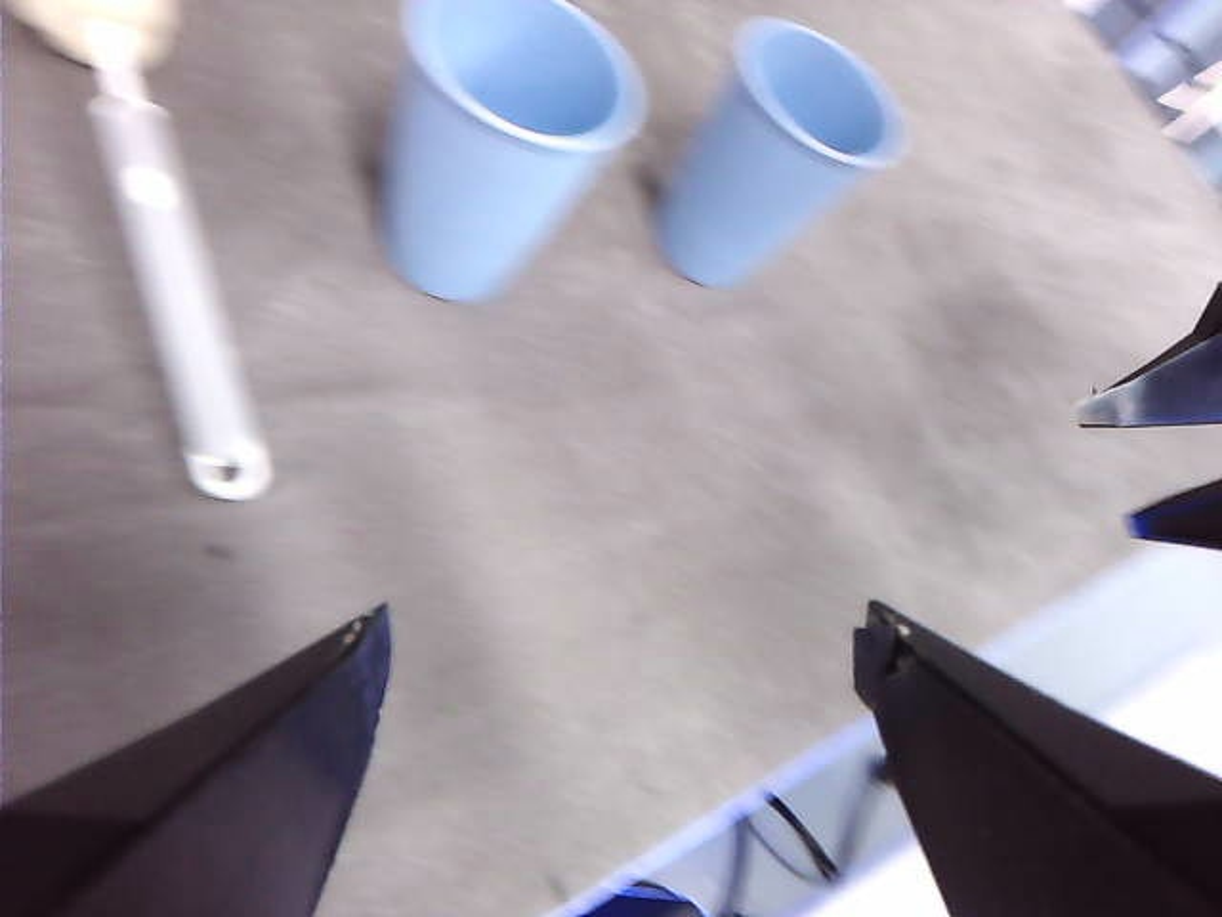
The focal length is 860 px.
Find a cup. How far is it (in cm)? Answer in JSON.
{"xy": [715, 211], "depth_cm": 41.4}
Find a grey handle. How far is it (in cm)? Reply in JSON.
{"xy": [226, 457], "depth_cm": 29.8}
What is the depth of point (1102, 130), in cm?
77.0
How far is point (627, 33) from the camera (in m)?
0.53
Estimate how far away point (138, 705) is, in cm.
25.7
